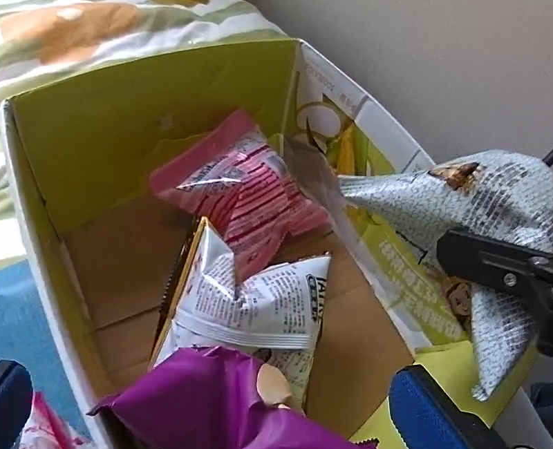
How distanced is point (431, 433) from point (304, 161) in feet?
1.02

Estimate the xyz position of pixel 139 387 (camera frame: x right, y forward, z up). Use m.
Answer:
(-0.047, 0.135, -0.057)

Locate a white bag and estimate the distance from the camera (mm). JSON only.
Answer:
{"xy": [255, 298], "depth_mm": 226}

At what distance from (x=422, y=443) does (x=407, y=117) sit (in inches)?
34.59

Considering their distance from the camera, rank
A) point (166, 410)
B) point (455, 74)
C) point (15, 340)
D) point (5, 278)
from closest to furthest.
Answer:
point (166, 410)
point (15, 340)
point (5, 278)
point (455, 74)

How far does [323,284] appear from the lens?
245mm

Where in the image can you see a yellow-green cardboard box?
(48, 229)

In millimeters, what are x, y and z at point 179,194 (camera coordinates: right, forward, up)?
(-64, 277, 20)

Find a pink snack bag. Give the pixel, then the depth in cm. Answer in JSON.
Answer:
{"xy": [241, 188], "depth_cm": 28.2}

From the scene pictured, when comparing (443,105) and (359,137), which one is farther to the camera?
(443,105)

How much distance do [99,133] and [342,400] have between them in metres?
0.26

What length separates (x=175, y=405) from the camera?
0.14 meters

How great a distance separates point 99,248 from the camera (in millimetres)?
297

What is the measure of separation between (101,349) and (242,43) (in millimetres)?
246

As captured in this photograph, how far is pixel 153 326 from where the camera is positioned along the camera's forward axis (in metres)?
0.28

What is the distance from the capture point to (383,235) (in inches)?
12.95

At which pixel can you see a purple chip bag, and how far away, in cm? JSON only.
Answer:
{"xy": [234, 431], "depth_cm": 14.9}

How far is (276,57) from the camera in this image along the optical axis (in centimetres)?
33.3

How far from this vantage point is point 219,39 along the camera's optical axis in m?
0.83

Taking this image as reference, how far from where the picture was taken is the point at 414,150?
0.29 meters

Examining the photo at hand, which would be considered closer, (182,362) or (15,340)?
(182,362)
